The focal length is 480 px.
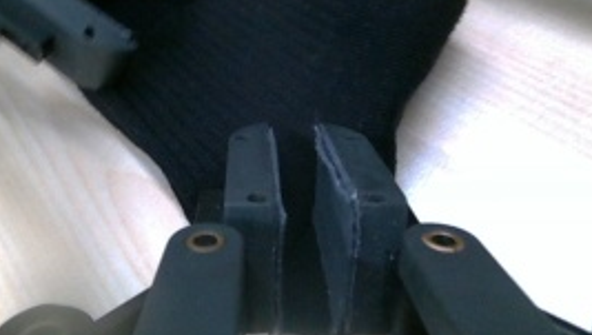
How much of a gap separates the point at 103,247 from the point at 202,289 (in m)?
0.08

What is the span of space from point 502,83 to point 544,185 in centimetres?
2.7

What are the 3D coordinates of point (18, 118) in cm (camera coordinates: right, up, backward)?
(-9.7, 1.7, -15.9)

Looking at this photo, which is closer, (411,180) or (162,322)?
(162,322)

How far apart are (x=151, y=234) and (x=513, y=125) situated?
0.09 m

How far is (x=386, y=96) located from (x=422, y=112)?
15 millimetres

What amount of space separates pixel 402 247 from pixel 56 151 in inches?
4.76

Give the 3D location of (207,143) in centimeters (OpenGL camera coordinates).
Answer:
(-2.1, 0.6, -11.3)

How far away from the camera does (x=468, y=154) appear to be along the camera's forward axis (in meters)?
0.12

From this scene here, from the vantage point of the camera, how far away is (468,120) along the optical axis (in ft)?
0.39

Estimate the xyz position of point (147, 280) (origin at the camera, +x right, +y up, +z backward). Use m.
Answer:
(-0.036, -0.027, -0.115)

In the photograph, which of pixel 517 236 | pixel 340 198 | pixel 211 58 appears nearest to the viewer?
pixel 340 198

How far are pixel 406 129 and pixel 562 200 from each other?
35 millimetres

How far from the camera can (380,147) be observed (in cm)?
10.6

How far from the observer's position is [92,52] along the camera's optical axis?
0.11m

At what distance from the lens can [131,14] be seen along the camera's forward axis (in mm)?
153

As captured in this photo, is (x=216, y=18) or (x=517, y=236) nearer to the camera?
(x=517, y=236)

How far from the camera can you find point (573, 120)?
113mm

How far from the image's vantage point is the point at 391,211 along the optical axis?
0.07 meters

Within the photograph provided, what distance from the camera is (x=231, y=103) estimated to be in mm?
118

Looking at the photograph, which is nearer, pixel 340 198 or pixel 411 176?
pixel 340 198

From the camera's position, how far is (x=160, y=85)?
13.2 centimetres

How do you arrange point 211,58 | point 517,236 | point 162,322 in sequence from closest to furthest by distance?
point 162,322 → point 517,236 → point 211,58
